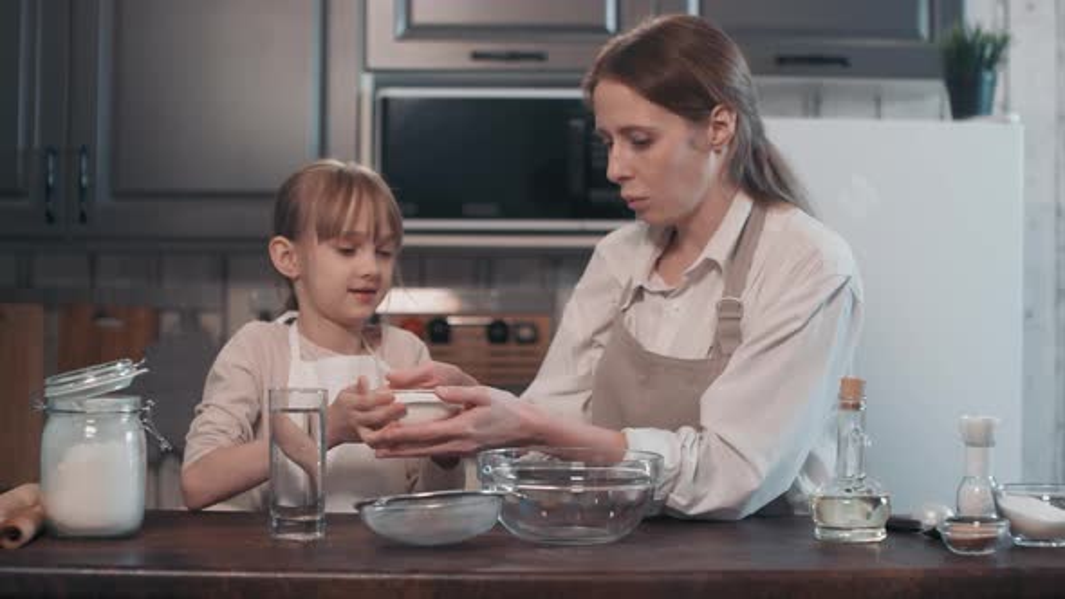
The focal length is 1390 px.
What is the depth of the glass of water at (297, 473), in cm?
130.5
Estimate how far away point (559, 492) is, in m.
1.30
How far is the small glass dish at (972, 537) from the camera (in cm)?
125.9
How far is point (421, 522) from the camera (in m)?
1.26
